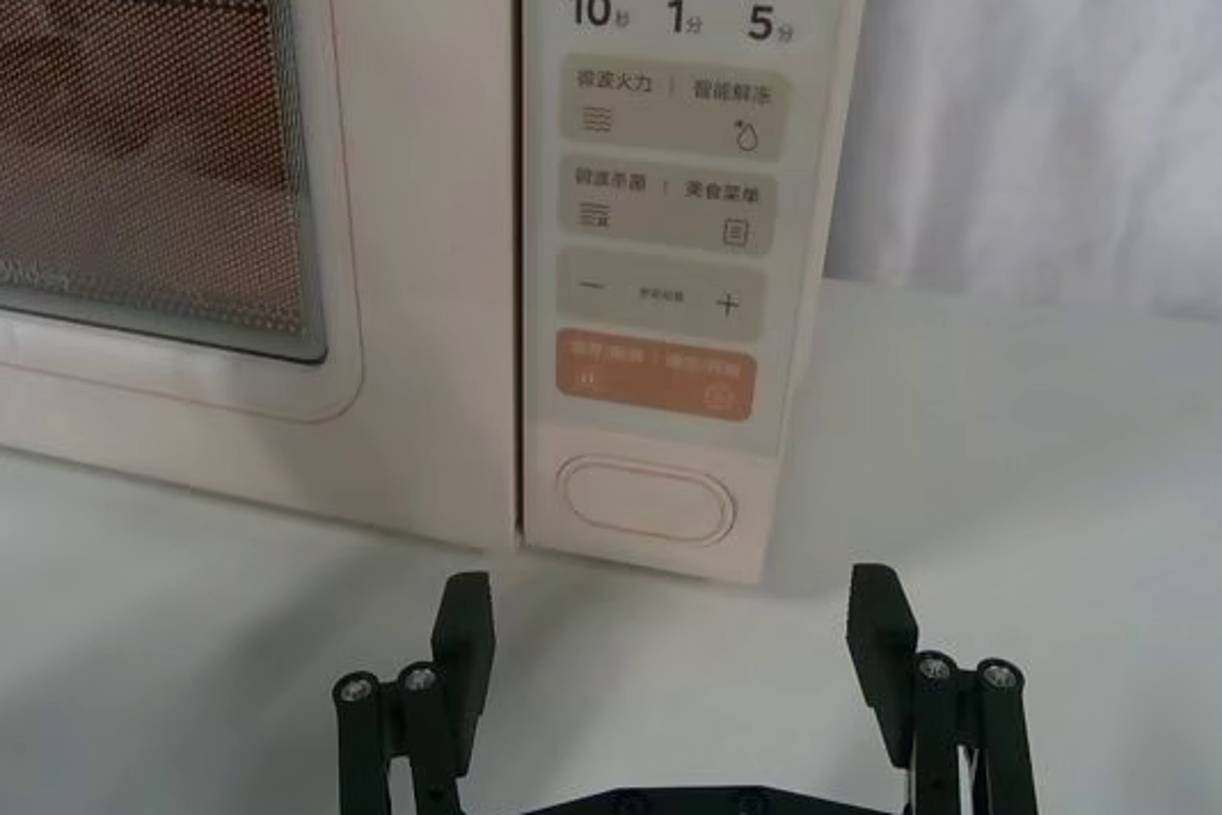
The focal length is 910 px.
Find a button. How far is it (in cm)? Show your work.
Location: (637, 497)
Edges: (560, 484), (733, 515)
Apparent size = √((733 − 560)² + (515 − 484)²) = 176 px
Actual size ≈ 5.6 cm
Depth = focal length × actual size ÷ apparent size = 910 × 5.6 ÷ 176 = 29.0 cm
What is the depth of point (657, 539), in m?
0.291
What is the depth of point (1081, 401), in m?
0.430
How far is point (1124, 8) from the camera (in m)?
0.529
